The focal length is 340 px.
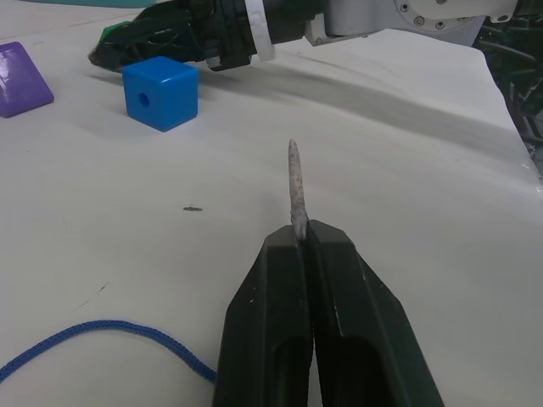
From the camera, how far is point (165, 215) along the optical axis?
134 mm

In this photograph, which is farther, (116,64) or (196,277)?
(116,64)

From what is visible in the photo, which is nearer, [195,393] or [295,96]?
[195,393]

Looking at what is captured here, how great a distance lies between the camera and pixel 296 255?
7.4 cm

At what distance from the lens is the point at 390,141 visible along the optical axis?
0.22m

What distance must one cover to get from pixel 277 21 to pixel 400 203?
0.14 meters

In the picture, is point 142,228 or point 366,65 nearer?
point 142,228

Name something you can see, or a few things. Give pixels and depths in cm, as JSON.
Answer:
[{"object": "blue block", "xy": [160, 92], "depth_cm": 17.0}]

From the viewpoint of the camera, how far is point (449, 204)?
0.17 meters

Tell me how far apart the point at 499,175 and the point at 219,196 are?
0.17 m

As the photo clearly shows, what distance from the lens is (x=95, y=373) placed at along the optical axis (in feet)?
0.28

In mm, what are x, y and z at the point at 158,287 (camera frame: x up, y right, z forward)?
(-28, -37, 108)

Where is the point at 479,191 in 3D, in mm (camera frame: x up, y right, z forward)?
(6, 115, 183)

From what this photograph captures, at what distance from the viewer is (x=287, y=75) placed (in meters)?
0.28

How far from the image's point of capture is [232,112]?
215 millimetres

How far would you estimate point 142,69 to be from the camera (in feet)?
0.57

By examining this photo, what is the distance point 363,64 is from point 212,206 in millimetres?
276

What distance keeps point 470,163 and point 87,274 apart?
216 mm
